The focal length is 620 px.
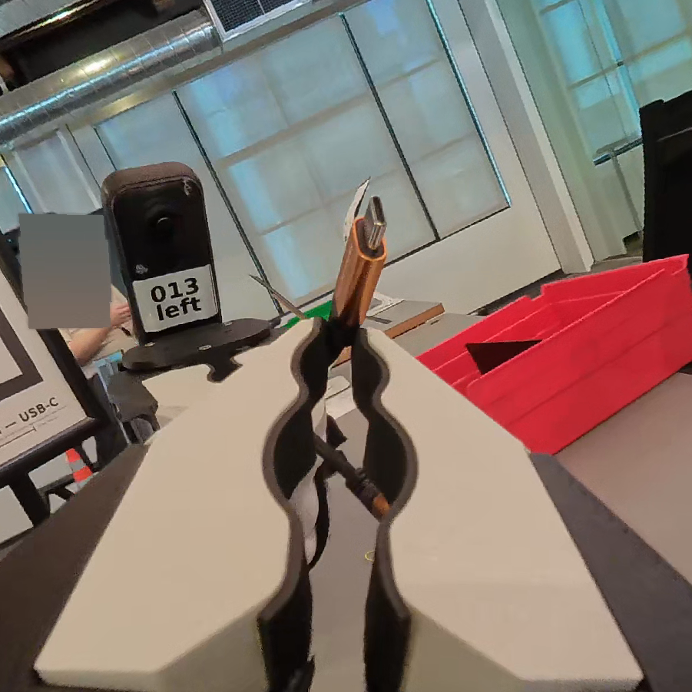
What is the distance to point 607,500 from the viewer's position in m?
0.447

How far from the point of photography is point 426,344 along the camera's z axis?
5.488 feet

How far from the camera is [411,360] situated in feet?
0.383

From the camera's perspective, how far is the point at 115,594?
0.069 metres

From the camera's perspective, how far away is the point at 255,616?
6.7 centimetres
